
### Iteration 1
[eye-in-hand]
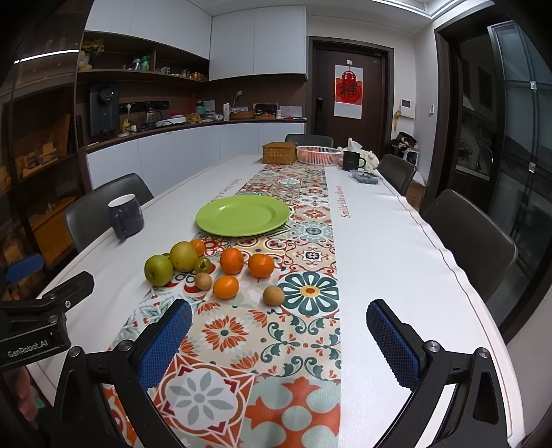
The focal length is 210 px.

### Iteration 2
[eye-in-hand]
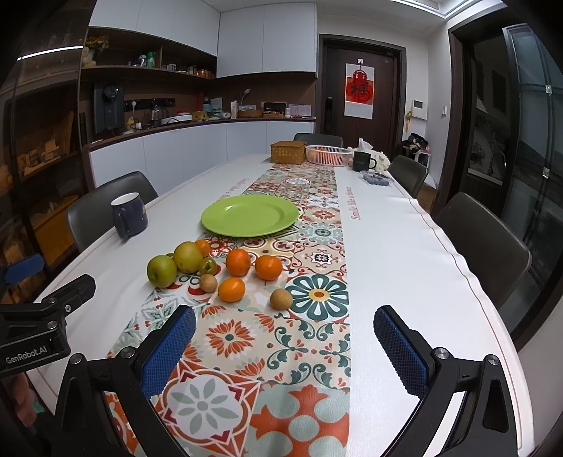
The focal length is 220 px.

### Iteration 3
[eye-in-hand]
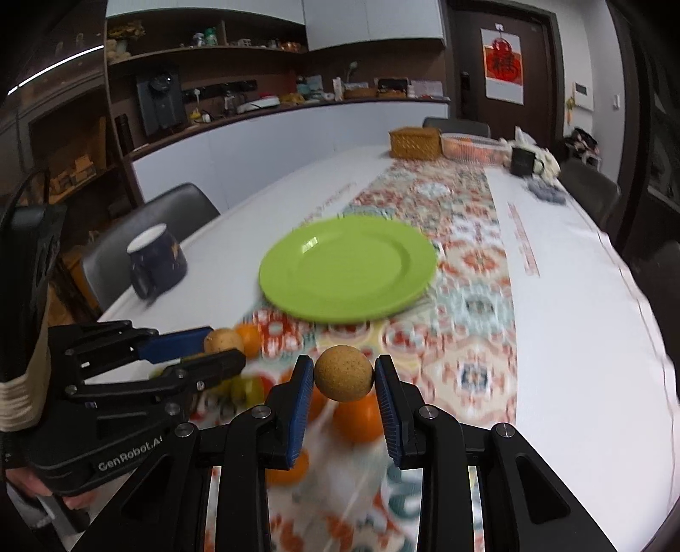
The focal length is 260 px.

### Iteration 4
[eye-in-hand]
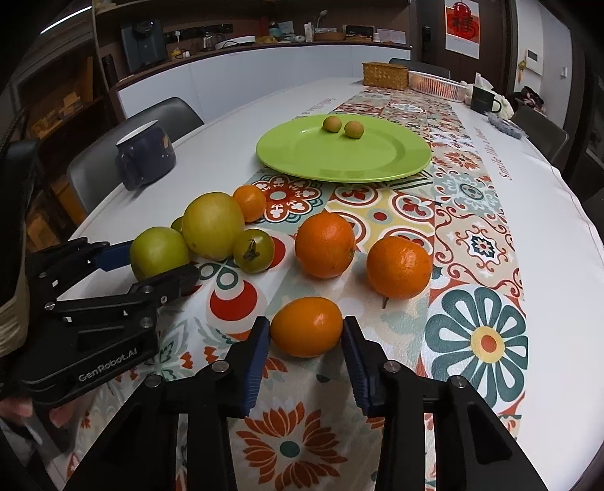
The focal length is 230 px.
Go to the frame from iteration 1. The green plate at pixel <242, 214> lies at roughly 0.51 metres from the camera.
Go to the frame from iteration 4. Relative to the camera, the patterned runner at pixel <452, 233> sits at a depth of 0.17 metres.
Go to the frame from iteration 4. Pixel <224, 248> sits 0.15 metres from the camera.
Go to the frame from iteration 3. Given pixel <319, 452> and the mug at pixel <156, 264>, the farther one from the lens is the mug at pixel <156, 264>.
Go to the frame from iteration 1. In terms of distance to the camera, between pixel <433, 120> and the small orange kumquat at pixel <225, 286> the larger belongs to pixel <433, 120>.
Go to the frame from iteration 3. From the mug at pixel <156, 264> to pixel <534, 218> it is 0.68 metres.
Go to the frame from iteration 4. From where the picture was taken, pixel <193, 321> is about 0.14 metres away.
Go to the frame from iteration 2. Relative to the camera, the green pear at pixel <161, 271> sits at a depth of 0.27 metres.
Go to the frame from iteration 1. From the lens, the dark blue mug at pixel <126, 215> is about 0.40 metres away.
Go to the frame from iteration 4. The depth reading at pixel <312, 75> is 1.52 metres.
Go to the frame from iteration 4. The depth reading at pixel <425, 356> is 0.12 metres.
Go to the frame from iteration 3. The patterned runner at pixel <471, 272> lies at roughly 0.30 metres from the camera.
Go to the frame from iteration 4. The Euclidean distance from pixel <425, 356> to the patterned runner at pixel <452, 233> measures 0.11 metres.
